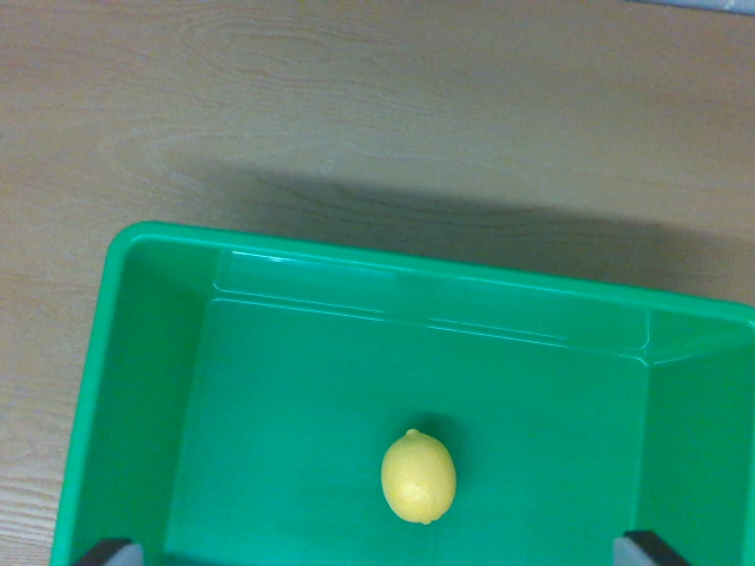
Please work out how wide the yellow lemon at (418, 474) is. About 54 mm
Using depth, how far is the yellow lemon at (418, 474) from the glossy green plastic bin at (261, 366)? About 149 mm
